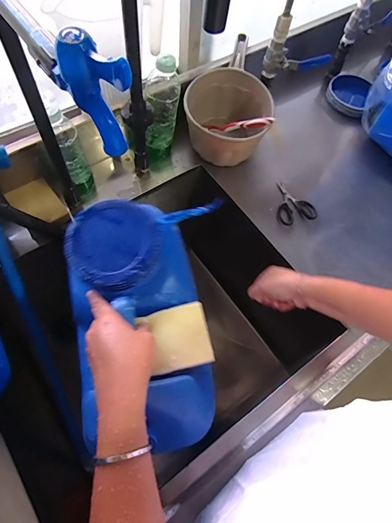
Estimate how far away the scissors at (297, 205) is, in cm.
67.1
